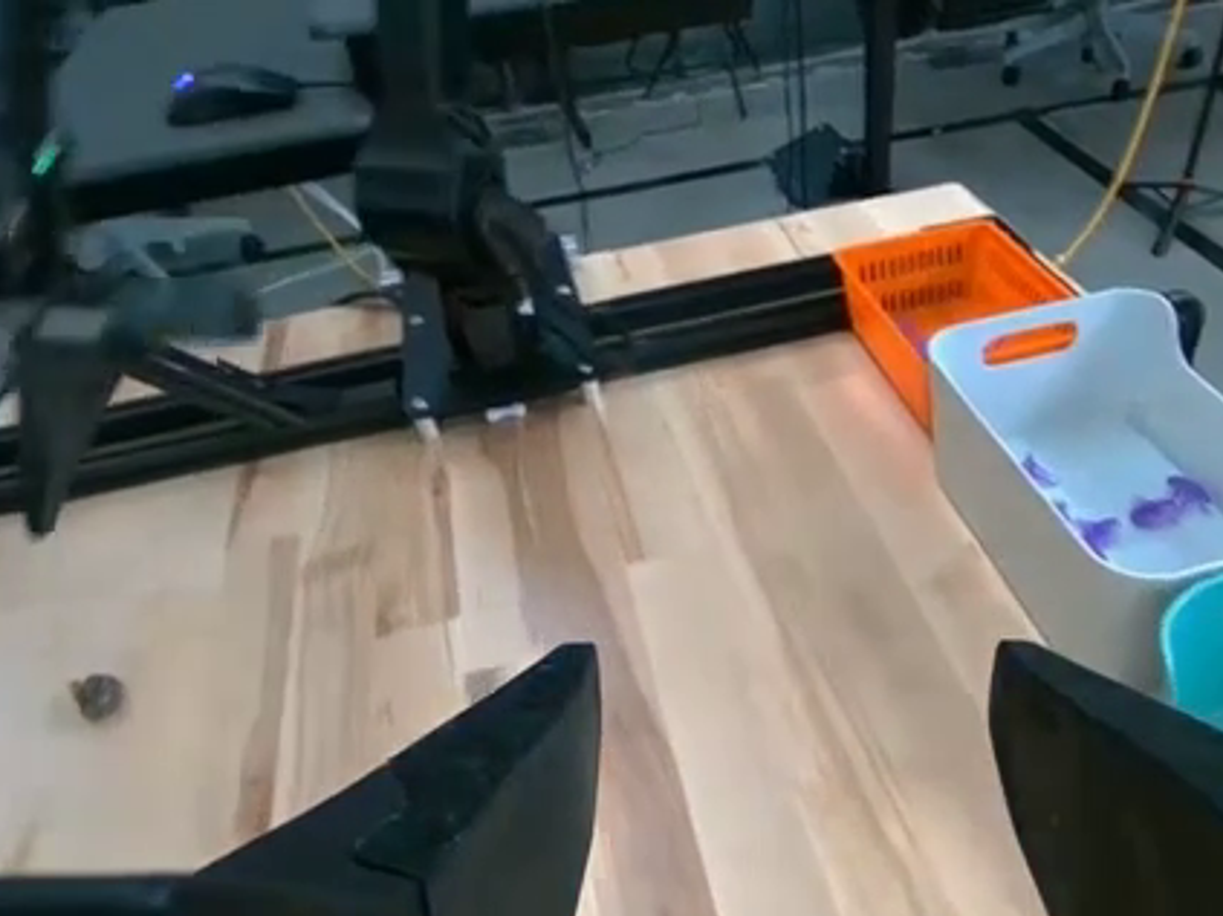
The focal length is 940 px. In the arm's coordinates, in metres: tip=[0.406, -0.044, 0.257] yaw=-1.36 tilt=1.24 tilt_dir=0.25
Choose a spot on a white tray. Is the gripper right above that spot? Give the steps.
White tray: at (1123, 486)
Going straight down, the gripper lands: below the picture
Error right in the picture ≈ 0.183 m
Error up in the picture ≈ 0.327 m
Picture right, in the arm's axes = (cos(yaw), sin(yaw)) = (cos(-1.36), sin(-1.36)) = (0.209, -0.978)
Picture up, in the arm's axes = (-sin(yaw), cos(yaw)) = (0.978, 0.209)
Move = error right · picture right + error up · picture up = 0.183 · (0.209, -0.978) + 0.327 · (0.978, 0.209) = (0.358, -0.111) m
New position = tip + move = (0.406, -0.044) + (0.358, -0.111) = (0.764, -0.155) m
Distance to move = √(0.358² + (-0.111)²) = 0.375 m
Lined up (within 0.02 m)? 0.375 ≥ 0.02, so no
